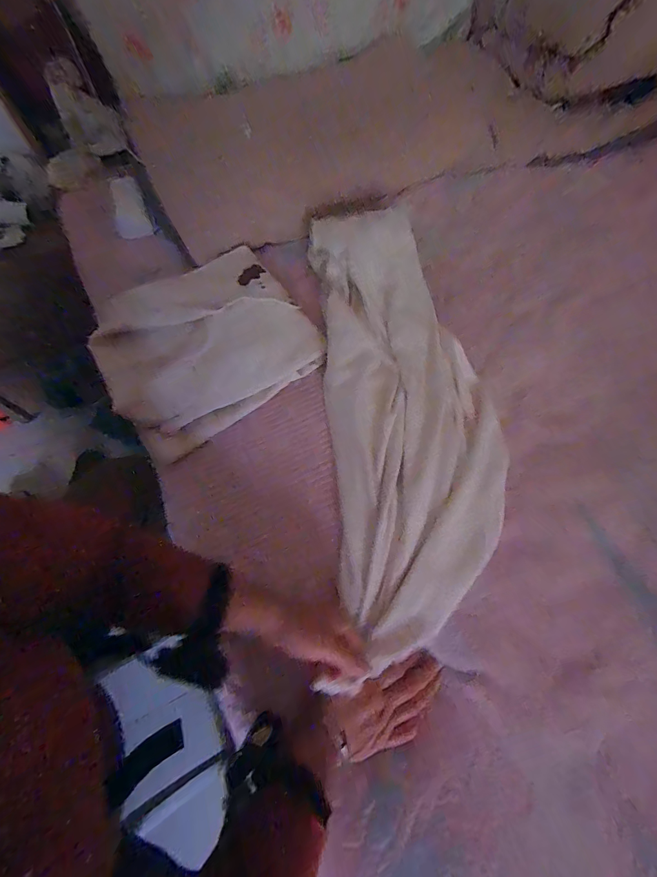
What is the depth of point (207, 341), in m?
0.598
